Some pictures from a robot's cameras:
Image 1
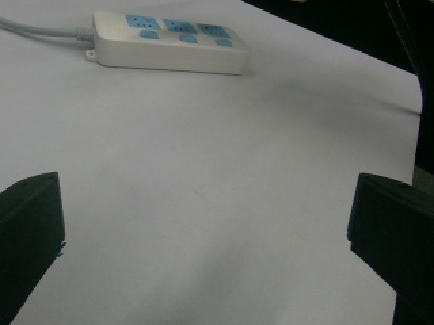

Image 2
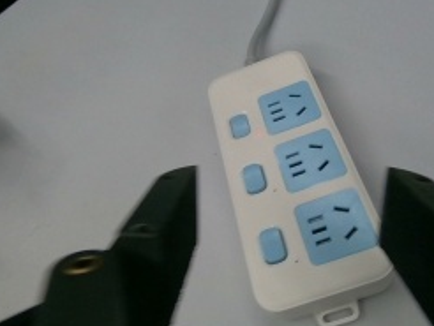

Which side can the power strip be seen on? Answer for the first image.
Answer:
Left.
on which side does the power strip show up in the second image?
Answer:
Right.
